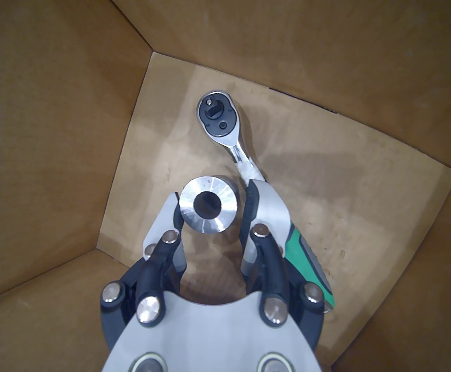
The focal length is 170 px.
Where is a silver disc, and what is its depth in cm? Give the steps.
Location: (209, 199)
Opposite edges: (179, 205), (238, 205)
Apparent span = 238 - 179 = 59 px
Real span ~ 3.7 cm
Depth = focal length * real span / apparent span = 170 * 3.7 / 59 = 10.7 cm
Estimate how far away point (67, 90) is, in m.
0.108
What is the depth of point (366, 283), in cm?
14.2
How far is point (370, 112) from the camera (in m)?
0.112
